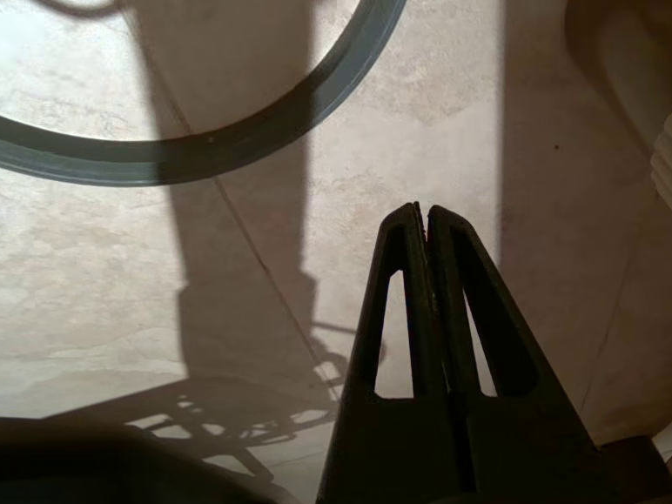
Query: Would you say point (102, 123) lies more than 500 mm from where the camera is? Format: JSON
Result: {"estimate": false}
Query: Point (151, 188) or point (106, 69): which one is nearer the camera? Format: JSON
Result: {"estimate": "point (106, 69)"}
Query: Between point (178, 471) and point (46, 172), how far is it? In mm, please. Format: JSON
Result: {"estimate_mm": 422}
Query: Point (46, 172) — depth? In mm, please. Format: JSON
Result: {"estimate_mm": 307}
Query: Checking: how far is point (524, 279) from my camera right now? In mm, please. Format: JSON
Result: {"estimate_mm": 484}
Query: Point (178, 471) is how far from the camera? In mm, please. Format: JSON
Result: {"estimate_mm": 623}
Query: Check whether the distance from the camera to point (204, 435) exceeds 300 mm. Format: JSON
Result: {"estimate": true}
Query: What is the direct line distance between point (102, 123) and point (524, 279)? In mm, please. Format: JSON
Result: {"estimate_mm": 354}
